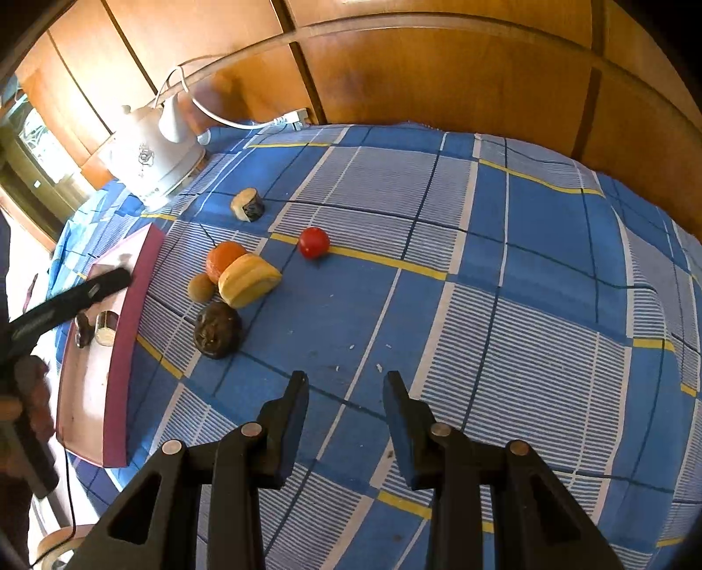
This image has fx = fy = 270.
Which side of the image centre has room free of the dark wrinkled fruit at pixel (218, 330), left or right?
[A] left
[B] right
B
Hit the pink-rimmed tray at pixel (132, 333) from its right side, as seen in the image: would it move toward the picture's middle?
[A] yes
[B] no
B
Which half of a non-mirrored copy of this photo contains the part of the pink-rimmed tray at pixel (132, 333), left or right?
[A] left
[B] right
A
